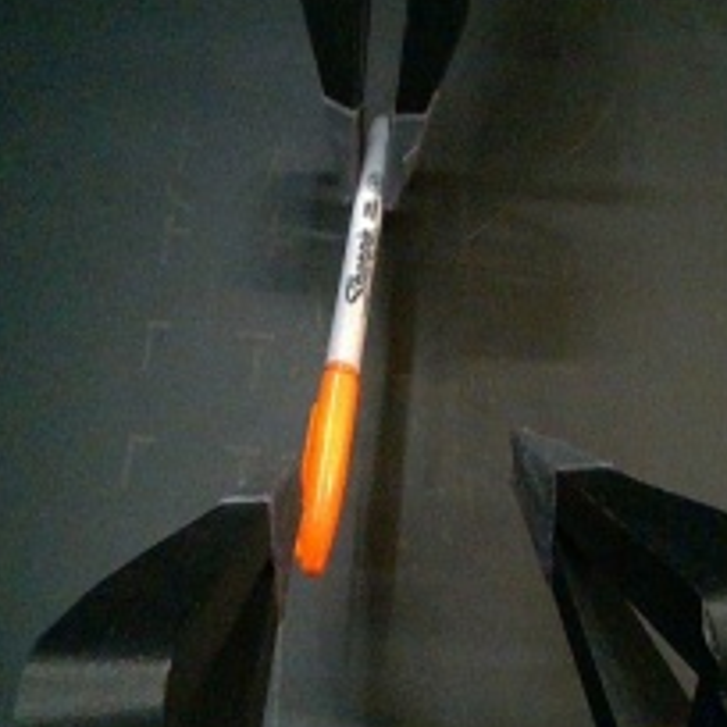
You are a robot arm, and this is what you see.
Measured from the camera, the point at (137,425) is 25.0 centimetres away.
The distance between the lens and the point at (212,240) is 27.5 centimetres.
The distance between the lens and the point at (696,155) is 27.8 centimetres.
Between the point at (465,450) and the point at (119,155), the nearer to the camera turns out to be the point at (465,450).
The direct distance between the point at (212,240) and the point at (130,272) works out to 4.0 centimetres.
